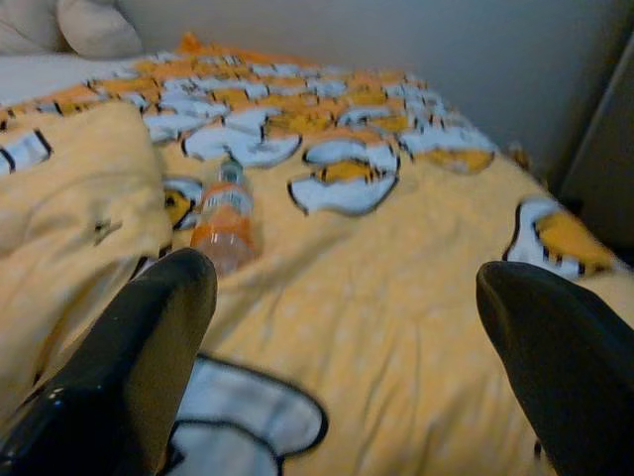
the surface at (56,140) camera distance: 44.4 centimeters
lens-to-surface at (217,189) distance: 40.6 centimeters
farther of the surface at (384,200) and the surface at (461,411): the surface at (384,200)
